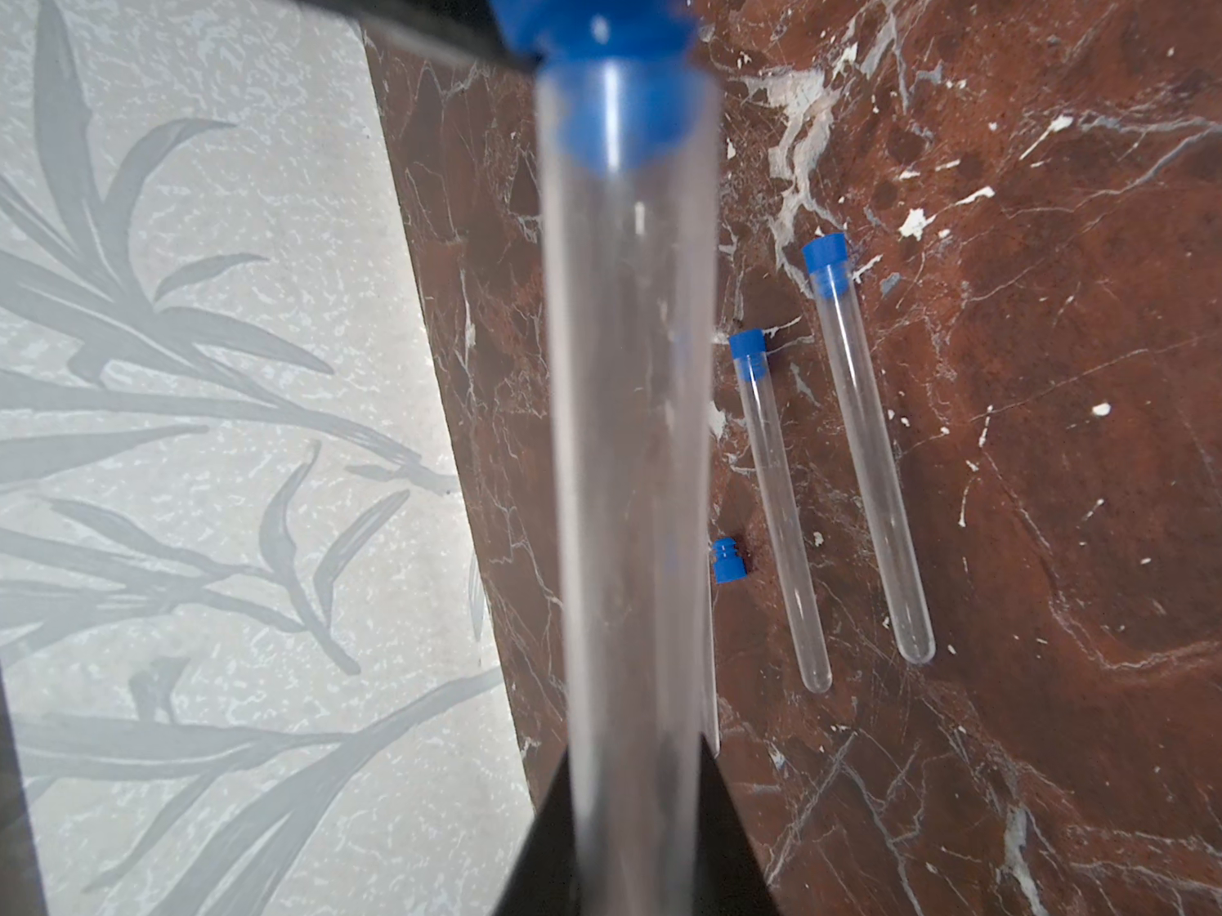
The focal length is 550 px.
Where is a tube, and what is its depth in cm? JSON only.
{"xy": [829, 250], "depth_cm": 21.4}
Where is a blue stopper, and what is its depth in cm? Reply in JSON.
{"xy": [725, 553], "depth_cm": 28.6}
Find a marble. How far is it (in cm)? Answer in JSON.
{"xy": [1112, 158], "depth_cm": 15.6}
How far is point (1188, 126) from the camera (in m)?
0.144
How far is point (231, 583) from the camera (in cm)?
48.9
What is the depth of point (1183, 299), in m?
0.150
